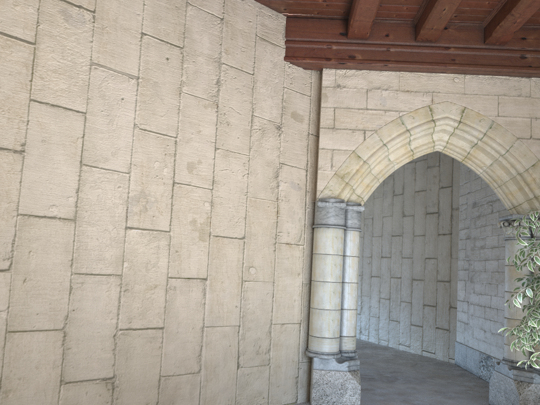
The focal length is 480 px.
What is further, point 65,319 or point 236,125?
point 236,125

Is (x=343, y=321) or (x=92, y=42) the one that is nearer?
(x=92, y=42)

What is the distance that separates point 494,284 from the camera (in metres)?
5.32

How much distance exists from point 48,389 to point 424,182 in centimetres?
596

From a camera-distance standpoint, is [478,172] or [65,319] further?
[478,172]

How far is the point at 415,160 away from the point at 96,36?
5544 mm

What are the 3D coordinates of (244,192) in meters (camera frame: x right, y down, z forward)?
(-0.21, -0.08, 3.82)

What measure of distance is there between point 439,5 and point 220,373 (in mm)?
3202

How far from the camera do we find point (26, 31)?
9.42ft

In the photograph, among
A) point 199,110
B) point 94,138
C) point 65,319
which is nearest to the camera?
point 65,319

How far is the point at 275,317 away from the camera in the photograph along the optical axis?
3.94m

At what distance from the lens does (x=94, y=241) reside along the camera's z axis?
303 cm

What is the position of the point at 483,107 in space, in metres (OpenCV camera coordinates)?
(1.87, -0.83, 4.21)

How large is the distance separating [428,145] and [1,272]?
3496mm

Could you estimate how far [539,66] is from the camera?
162 inches

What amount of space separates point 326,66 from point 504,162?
5.83 feet

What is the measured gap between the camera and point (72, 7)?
3.06 m

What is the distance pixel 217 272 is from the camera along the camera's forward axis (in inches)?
142

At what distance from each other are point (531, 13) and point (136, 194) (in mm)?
3191

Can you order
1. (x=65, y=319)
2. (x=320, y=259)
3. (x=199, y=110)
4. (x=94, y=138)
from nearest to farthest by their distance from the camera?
(x=65, y=319), (x=94, y=138), (x=199, y=110), (x=320, y=259)

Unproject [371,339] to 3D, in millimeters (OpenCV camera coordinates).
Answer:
(1703, 2300, 7921)

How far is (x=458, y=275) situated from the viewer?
6468 millimetres

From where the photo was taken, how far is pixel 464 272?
627 cm
